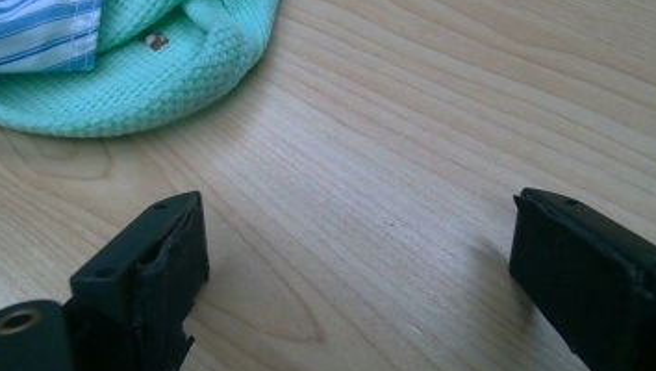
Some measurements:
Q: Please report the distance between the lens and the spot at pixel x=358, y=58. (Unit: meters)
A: 0.141 m
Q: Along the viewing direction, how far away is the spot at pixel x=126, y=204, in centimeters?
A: 11.4 cm
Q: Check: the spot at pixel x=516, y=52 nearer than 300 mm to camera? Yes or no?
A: Yes
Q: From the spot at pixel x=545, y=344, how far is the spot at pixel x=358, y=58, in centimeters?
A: 10.3 cm
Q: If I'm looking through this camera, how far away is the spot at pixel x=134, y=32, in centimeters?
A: 13.5 cm
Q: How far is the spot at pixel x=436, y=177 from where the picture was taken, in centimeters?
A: 11.9 cm
